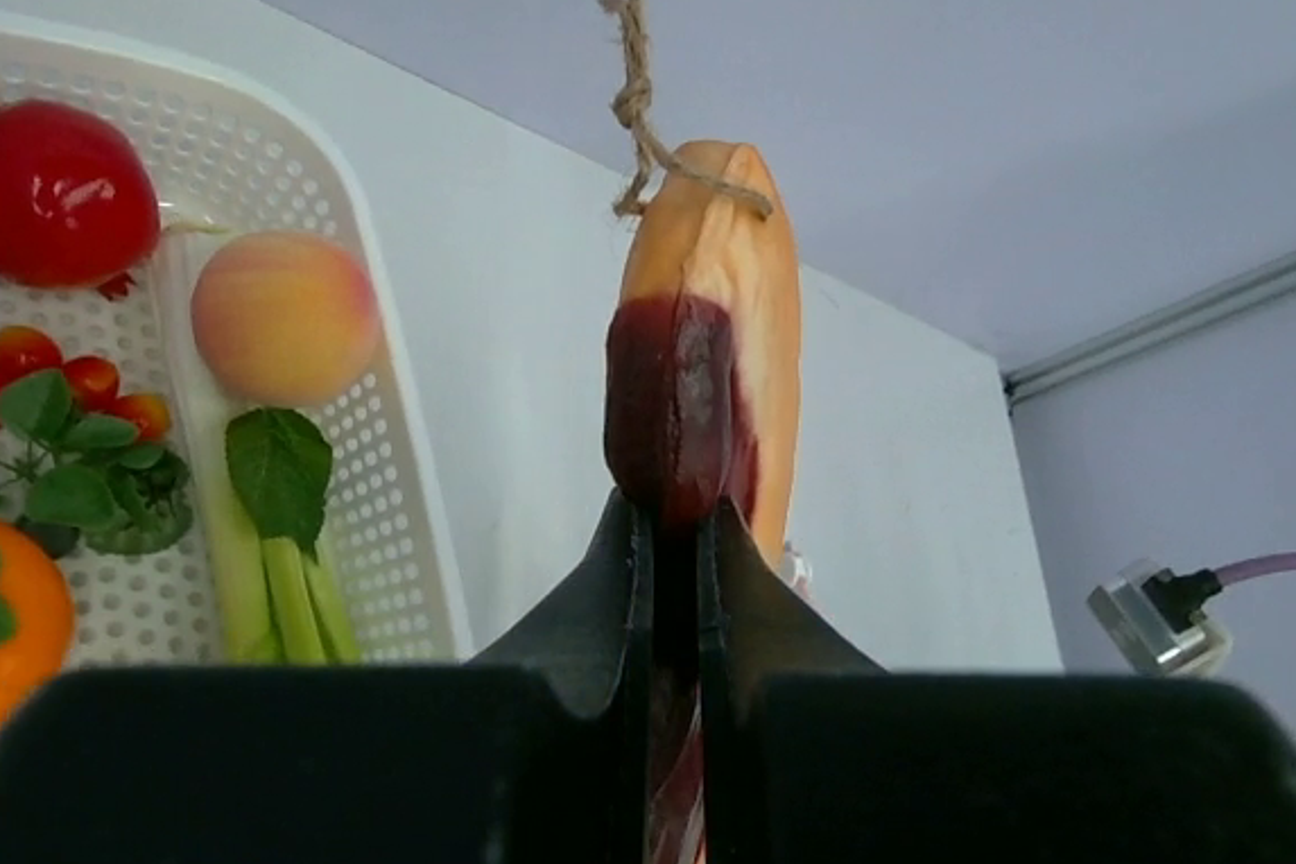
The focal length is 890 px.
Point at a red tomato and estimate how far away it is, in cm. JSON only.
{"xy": [57, 193], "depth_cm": 34.8}
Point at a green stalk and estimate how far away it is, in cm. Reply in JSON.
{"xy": [277, 555], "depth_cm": 38.6}
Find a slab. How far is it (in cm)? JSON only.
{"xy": [706, 306], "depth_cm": 12.6}
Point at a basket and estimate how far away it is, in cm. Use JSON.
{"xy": [401, 510], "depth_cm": 40.1}
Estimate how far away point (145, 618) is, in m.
0.375
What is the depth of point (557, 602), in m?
0.096
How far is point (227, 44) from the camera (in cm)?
50.5
